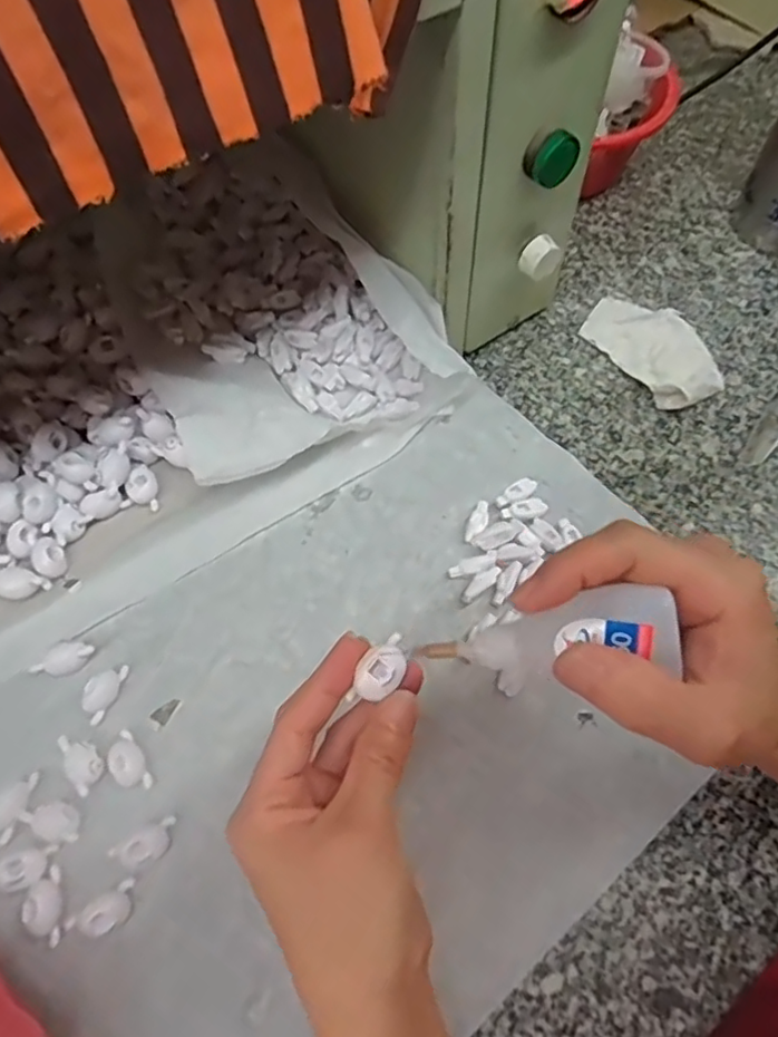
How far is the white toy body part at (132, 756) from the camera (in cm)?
34.3
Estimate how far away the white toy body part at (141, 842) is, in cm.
32.4
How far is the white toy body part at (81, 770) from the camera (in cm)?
34.5
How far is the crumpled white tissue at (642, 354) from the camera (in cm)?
46.9
